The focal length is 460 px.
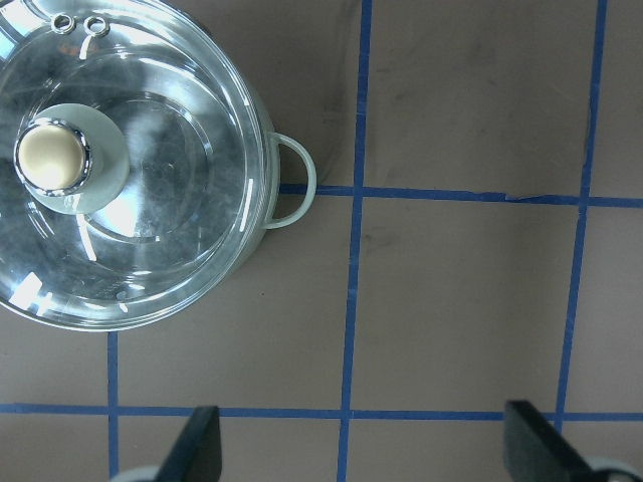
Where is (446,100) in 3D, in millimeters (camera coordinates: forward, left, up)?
(461, -118, 136)

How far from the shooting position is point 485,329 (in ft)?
1.613

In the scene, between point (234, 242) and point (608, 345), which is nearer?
point (234, 242)

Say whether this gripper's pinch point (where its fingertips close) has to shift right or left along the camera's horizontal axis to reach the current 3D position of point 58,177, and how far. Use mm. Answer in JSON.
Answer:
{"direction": "left", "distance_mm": 164}

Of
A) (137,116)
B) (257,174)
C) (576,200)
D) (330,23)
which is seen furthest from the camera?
(576,200)

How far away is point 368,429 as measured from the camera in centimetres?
49.9

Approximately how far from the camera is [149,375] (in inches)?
18.92

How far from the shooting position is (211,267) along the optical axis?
1.126 feet

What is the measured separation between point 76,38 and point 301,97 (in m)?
0.196

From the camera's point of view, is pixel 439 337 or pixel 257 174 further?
pixel 439 337

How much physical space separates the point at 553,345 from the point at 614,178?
187mm

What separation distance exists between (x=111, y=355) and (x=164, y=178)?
21.6 centimetres

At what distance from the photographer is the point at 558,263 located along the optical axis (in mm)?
486

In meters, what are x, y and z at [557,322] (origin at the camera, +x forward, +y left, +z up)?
(0.494, -0.245, -0.091)

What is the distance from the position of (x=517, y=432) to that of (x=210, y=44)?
0.974ft

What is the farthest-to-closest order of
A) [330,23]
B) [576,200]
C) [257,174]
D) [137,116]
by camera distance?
1. [576,200]
2. [330,23]
3. [137,116]
4. [257,174]

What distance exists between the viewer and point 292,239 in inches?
18.52

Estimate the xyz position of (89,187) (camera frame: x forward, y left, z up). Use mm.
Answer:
(279, 143, 30)

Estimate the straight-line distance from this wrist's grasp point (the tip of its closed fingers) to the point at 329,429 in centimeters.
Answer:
36.7

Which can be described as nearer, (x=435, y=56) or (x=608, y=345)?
(x=435, y=56)

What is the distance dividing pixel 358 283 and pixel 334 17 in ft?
0.861

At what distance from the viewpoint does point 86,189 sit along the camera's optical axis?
0.278 metres

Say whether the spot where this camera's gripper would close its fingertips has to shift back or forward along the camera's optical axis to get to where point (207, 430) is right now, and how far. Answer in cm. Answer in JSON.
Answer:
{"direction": "back", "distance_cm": 3.0}

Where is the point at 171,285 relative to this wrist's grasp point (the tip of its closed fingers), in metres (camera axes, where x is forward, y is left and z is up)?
(0.196, 0.131, 0.023)

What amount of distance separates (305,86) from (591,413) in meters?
0.465

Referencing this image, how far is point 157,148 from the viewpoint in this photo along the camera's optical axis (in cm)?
37.4

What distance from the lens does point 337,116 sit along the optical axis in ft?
1.501
